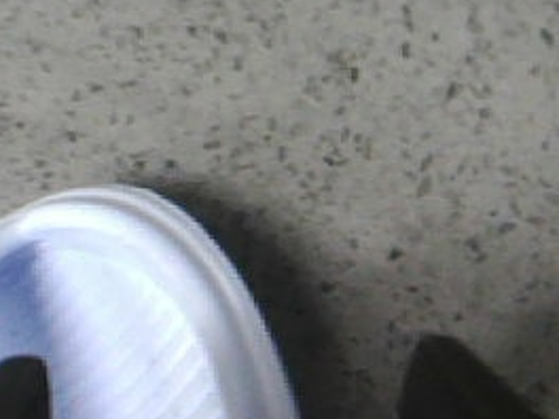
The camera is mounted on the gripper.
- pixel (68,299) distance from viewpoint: 18.9 cm
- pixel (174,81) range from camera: 21.2 cm
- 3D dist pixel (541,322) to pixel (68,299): 8.3 cm
